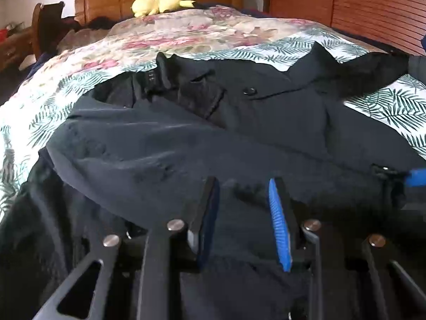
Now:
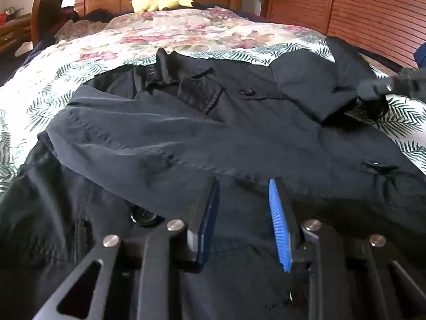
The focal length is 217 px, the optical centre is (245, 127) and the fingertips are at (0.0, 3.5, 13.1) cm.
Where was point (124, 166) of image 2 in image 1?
[121, 180]
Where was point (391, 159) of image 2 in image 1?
[399, 157]
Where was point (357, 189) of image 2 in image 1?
[360, 191]
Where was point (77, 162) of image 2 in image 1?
[76, 178]
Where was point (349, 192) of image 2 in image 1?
[352, 195]
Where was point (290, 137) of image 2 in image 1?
[295, 138]
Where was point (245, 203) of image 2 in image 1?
[244, 217]
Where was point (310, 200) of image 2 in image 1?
[312, 206]
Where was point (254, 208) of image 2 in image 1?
[253, 223]
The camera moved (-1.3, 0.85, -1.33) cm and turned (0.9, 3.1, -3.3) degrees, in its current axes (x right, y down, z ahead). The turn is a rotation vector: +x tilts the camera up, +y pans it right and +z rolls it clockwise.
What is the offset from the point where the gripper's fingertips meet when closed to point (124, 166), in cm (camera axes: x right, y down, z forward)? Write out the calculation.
In image 1: (121, 180)
Lens distortion: too large to triangulate
Estimated depth ≈ 17.9 cm
Right of the camera ≈ -11.3 cm
Down from the camera ≈ 3.6 cm
From the fingertips = (right, down, depth) - fingertips = (-11.3, 3.6, 17.9) - (0.0, 3.5, 13.1) = (-11.3, 0.1, 4.8) cm
Between the fingers? no
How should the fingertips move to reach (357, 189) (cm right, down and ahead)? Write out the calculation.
In image 1: (360, 191)
Lens distortion: too large to triangulate
Estimated depth ≈ 17.7 cm
Right of the camera ≈ 10.4 cm
Down from the camera ≈ 5.8 cm
From the fingertips = (right, down, depth) - fingertips = (10.4, 5.8, 17.7) - (0.0, 3.5, 13.1) = (10.4, 2.3, 4.6) cm
Between the fingers? no
